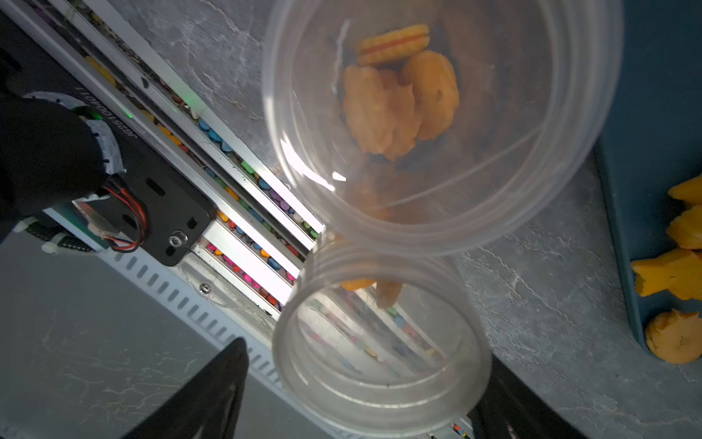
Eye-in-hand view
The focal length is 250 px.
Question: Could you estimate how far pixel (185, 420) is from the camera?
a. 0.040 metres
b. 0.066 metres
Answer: b

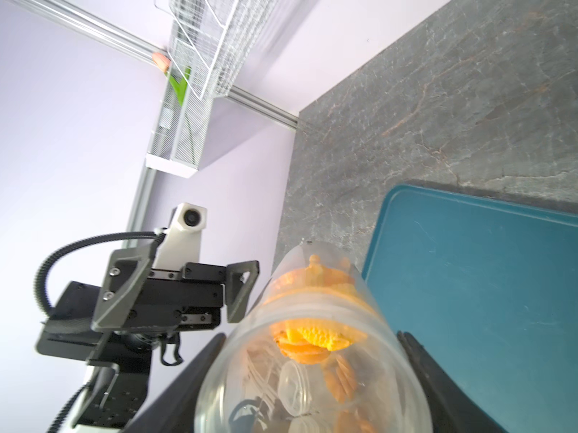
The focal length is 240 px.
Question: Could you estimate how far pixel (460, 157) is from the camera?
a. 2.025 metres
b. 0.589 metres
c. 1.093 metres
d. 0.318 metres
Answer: d

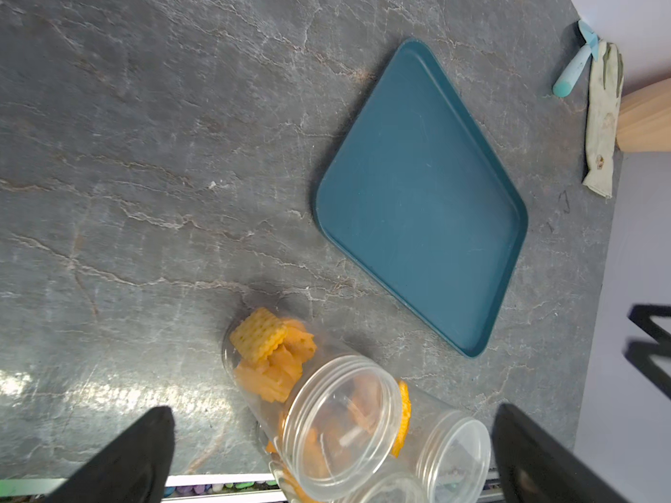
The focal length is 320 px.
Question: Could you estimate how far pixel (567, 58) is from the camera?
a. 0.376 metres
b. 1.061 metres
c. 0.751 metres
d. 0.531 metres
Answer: d

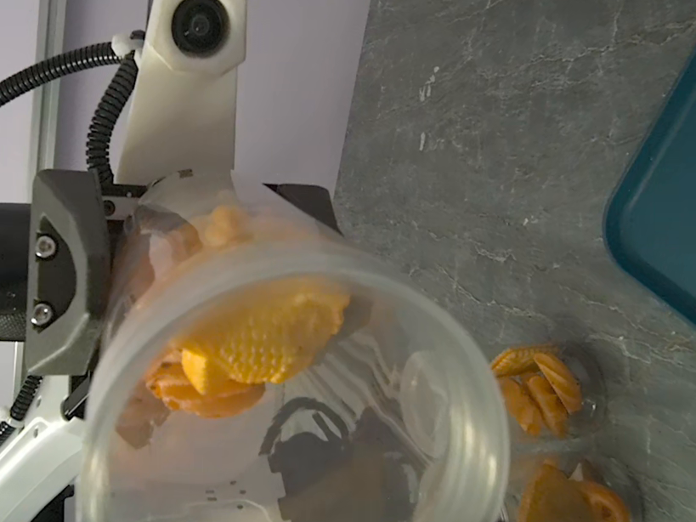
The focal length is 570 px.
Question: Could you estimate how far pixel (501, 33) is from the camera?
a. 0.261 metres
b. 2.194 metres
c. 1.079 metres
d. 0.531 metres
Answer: d

